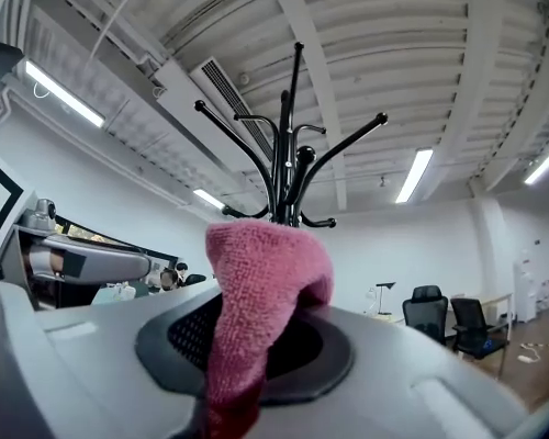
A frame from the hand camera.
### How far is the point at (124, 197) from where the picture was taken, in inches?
It's 93.1 inches away.

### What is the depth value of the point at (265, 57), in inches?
Around 41.6 inches.

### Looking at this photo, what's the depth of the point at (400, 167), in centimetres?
Roughly 233.2 centimetres from the viewpoint.

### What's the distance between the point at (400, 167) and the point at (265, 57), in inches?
approx 99.1 inches

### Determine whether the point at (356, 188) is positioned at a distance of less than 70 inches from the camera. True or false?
false

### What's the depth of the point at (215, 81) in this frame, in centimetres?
103.3 centimetres, roughly.

